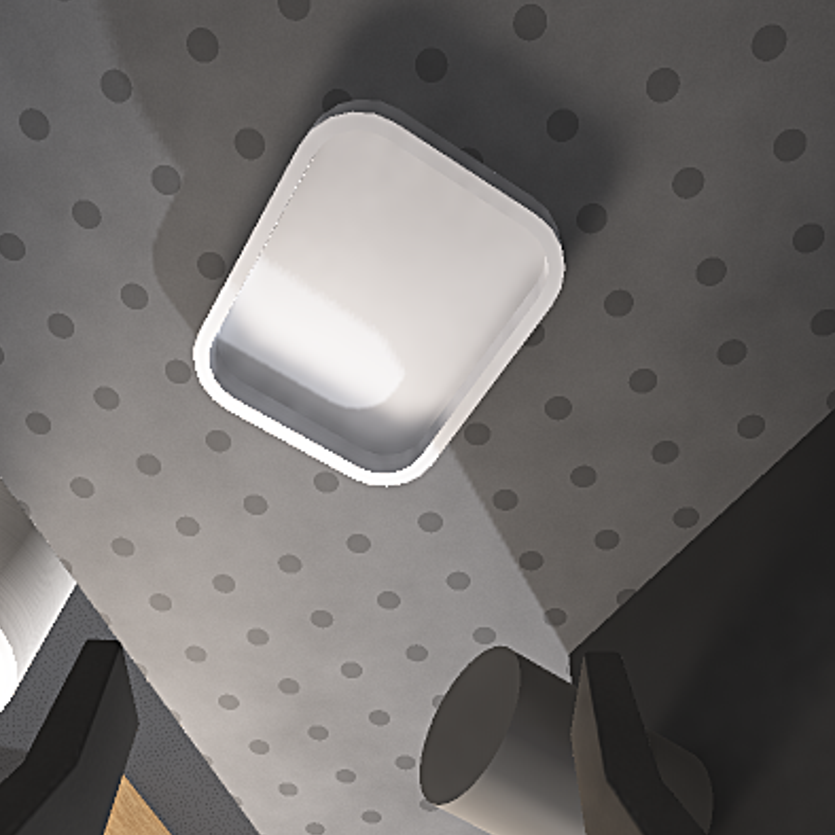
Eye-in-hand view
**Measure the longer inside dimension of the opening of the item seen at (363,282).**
about 97 millimeters

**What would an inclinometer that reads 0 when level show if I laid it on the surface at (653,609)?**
about 90 degrees

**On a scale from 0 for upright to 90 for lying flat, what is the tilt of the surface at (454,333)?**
about 90 degrees

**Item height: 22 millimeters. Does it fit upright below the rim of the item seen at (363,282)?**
no

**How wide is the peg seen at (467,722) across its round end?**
about 48 millimeters

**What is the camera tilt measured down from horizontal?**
about 61 degrees

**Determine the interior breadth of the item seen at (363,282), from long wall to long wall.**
about 77 millimeters

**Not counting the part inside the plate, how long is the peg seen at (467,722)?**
about 69 millimeters

